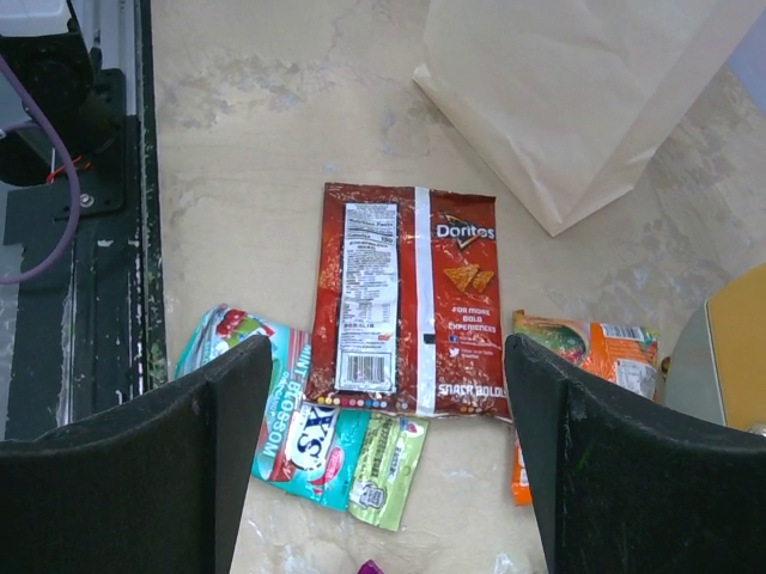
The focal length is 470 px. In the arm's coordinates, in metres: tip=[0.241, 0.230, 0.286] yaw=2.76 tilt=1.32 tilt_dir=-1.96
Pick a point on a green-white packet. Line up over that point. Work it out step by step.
Green-white packet: pixel (395, 439)
Where the gripper would land: (382, 442)
Gap right in the picture ~ 0.011 m
Gap up in the picture ~ 0.003 m
Picture right, in the arm's axes = (cos(yaw), sin(yaw)) = (cos(2.76), sin(2.76)) = (-0.928, 0.372)
Picture up, in the arm's axes = (-sin(yaw), cos(yaw)) = (-0.372, -0.928)
Move = gap right * picture right + gap up * picture up = 0.011 * (-0.928, 0.372) + 0.003 * (-0.372, -0.928) = (-0.011, 0.001) m
Goal = tip + move = (0.241, 0.230) + (-0.011, 0.001) = (0.230, 0.231) m
Length of the move = sqrt((-0.011)**2 + 0.001**2) = 0.011 m
Lined up before the move (within 0.02 m)? 0.011 < 0.02, so yes
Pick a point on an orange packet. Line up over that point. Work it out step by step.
Orange packet: pixel (618, 353)
Where the gripper would land: (382, 442)
Gap right in the picture ~ 0.201 m
Gap up in the picture ~ 0.071 m
Picture right, in the arm's axes = (cos(yaw), sin(yaw)) = (cos(2.76), sin(2.76)) = (-0.928, 0.372)
Picture up, in the arm's axes = (-sin(yaw), cos(yaw)) = (-0.372, -0.928)
Move = gap right * picture right + gap up * picture up = 0.201 * (-0.928, 0.372) + 0.071 * (-0.372, -0.928) = (-0.213, 0.009) m
Goal = tip + move = (0.241, 0.230) + (-0.213, 0.009) = (0.028, 0.239) m
Length of the move = sqrt((-0.213)**2 + 0.009**2) = 0.213 m
Lined up before the move (within 0.02 m)? 0.213 >= 0.02, so no
